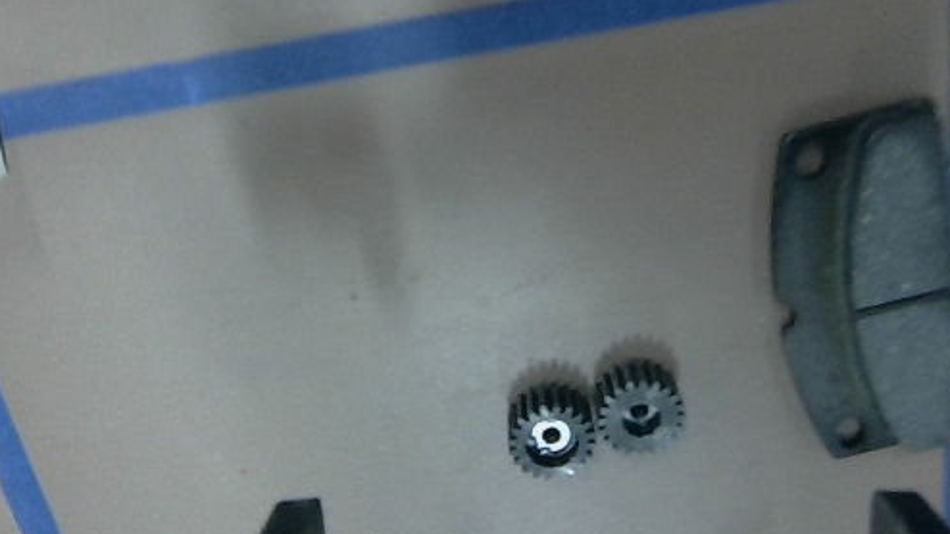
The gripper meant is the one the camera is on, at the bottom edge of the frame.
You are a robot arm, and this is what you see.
[request] How much more forward travel do the fingers need to be level with the bearing gear at column 639, row 410? No need to be exact.
[reply] 6cm.
[request] does the tool need to go right to center on the bearing gear at column 639, row 410
[reply] Yes.
